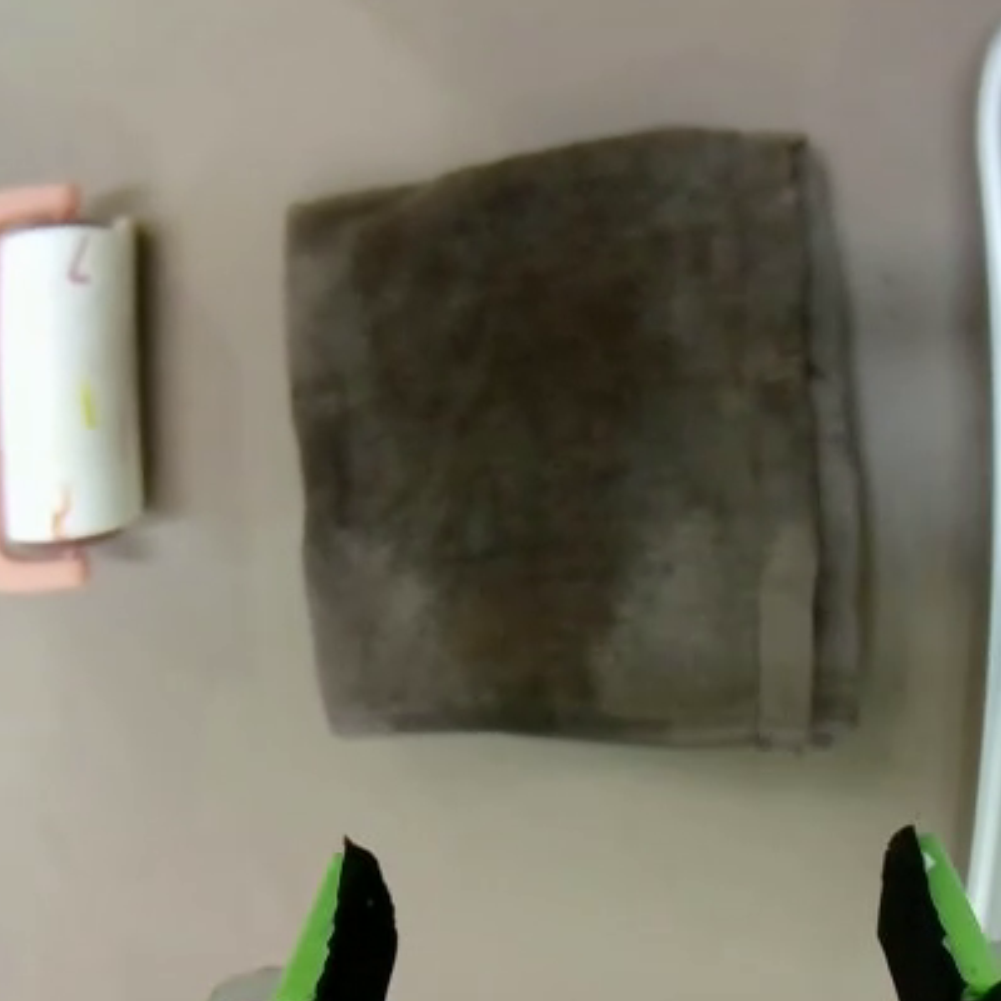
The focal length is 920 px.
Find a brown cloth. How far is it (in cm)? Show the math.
Position in the image: (577, 433)
Endpoints: (555, 147), (602, 739)
Size in pixels = √((602 − 555)² + (739 − 147)²) = 594 px
Physical size ≈ 16.5 cm
Depth = focal length × physical size ÷ size in pixels = 920 × 16.5 ÷ 594 = 25.6 cm
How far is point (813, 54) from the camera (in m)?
0.212
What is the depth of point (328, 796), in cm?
30.9
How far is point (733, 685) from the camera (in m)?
0.240
